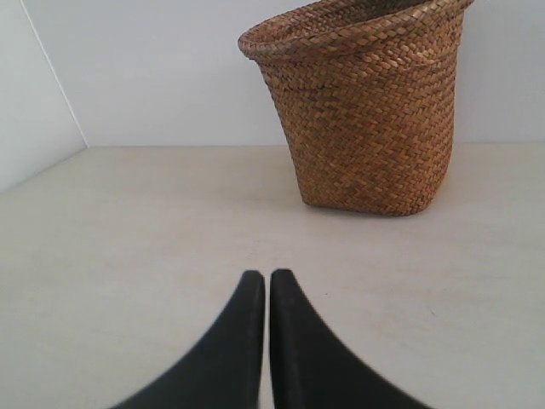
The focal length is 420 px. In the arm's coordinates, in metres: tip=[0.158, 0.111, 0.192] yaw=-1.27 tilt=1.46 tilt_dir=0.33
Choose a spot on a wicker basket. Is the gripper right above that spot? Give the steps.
Wicker basket: at (365, 112)
Where the gripper would land: below the image
Offset right in the image ≈ 0.088 m
Offset up in the image ≈ 0.330 m
Image right, in the arm's axes = (cos(yaw), sin(yaw)) = (cos(-1.27), sin(-1.27)) = (0.296, -0.955)
Image up, in the arm's axes = (-sin(yaw), cos(yaw)) = (0.955, 0.296)
Move = offset right × image right + offset up × image up = 0.088 × (0.296, -0.955) + 0.330 × (0.955, 0.296) = (0.341, 0.014) m
New position = tip + move = (0.158, 0.111) + (0.341, 0.014) = (0.499, 0.125) m
Length of the move = √(0.341² + 0.014²) = 0.341 m
Lined up (within 0.02 m)? 0.341 ≥ 0.02, so no
